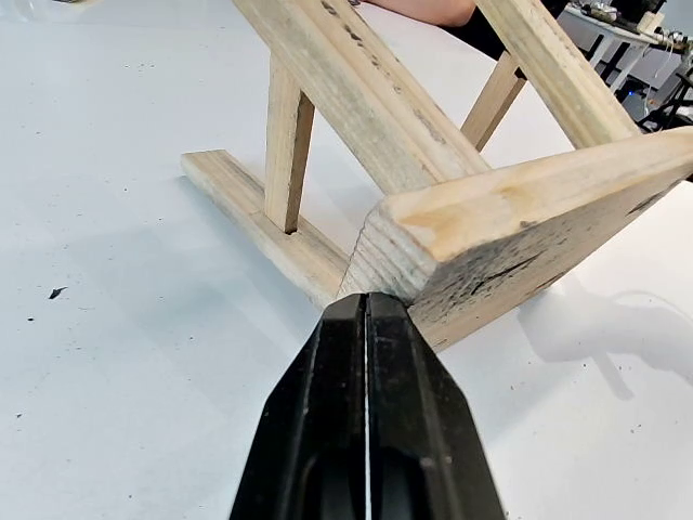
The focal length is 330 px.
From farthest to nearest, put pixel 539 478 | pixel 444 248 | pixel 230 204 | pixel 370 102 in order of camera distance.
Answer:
1. pixel 230 204
2. pixel 539 478
3. pixel 370 102
4. pixel 444 248

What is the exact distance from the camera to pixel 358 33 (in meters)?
0.128

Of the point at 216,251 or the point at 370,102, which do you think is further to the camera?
the point at 216,251

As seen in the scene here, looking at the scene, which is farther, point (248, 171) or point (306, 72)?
point (248, 171)

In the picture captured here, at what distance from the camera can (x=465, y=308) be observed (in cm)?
13.4

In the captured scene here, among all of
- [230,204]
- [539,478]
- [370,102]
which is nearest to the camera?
[370,102]

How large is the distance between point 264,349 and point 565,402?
190 mm

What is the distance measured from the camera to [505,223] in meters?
0.089

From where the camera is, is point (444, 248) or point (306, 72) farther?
point (306, 72)

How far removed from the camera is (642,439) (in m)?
0.206

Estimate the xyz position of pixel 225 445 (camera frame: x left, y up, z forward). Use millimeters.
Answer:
(59, -73, 147)

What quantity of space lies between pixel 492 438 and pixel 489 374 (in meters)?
0.040

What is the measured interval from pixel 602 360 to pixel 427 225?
23.8 centimetres

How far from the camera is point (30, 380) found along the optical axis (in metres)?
0.148

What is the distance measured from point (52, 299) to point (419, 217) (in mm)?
200

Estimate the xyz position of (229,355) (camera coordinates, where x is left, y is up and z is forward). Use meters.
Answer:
(0.067, -0.038, 0.170)

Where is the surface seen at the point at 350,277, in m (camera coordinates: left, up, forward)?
(0.003, 0.001, 0.109)

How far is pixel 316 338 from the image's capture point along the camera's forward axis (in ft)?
0.245

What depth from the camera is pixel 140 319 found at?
0.174 metres

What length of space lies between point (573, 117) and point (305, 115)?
0.143m

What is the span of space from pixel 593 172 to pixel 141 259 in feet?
0.762

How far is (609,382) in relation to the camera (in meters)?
0.229

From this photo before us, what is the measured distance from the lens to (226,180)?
0.779 feet
